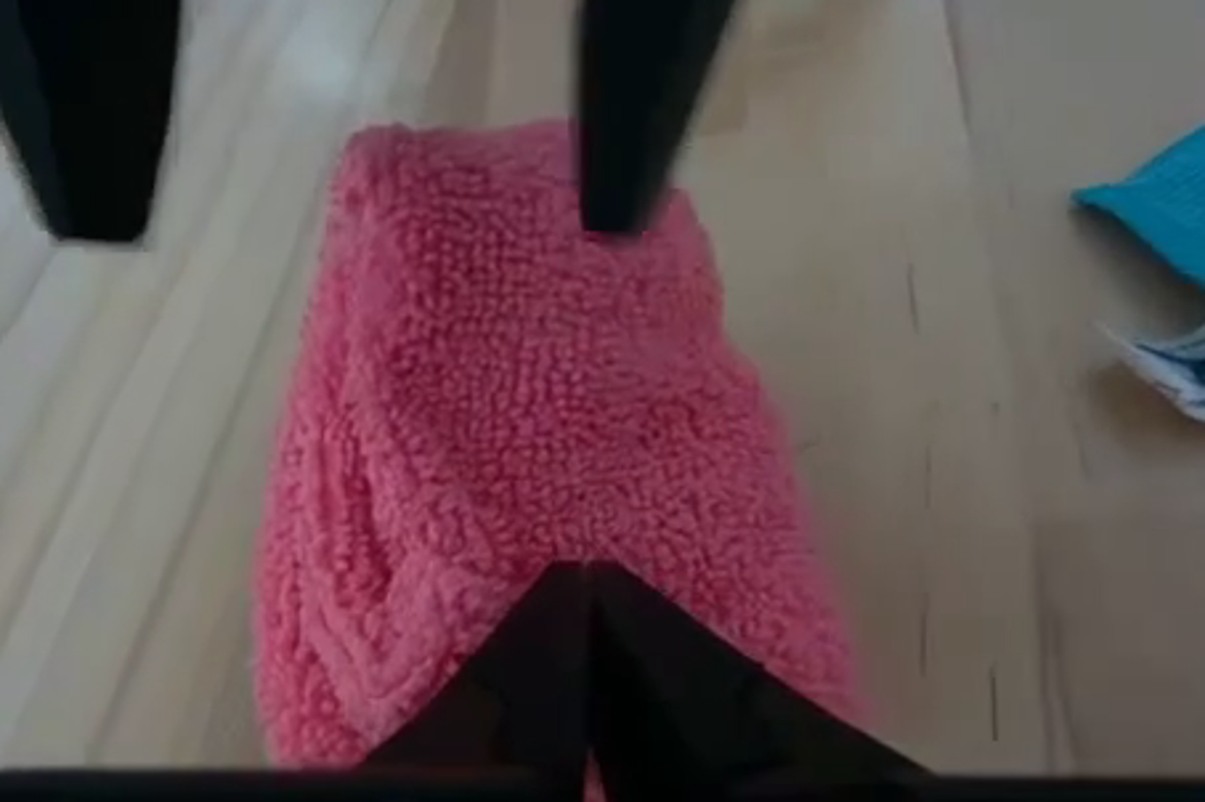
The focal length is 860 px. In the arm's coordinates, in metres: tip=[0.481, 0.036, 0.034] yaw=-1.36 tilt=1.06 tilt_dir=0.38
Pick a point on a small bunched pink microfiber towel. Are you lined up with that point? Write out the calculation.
Small bunched pink microfiber towel: pixel (516, 481)
Going straight down, the gripper lands at: (652, 718)
Error right in the picture ≈ -0.010 m
Error up in the picture ≈ 0.017 m
Picture right, in the arm's axes = (cos(yaw), sin(yaw)) = (cos(-1.36), sin(-1.36)) = (0.209, -0.978)
Picture up, in the arm's axes = (-sin(yaw), cos(yaw)) = (0.978, 0.209)
Move = error right · picture right + error up · picture up = -0.010 · (0.209, -0.978) + 0.017 · (0.978, 0.209) = (0.015, 0.013) m
New position = tip + move = (0.481, 0.036) + (0.015, 0.013) = (0.496, 0.049) m
Distance to move = √(0.015² + 0.013²) = 0.01985 m
Lined up (within 0.02 m)? 0.01985 < 0.02, so yes
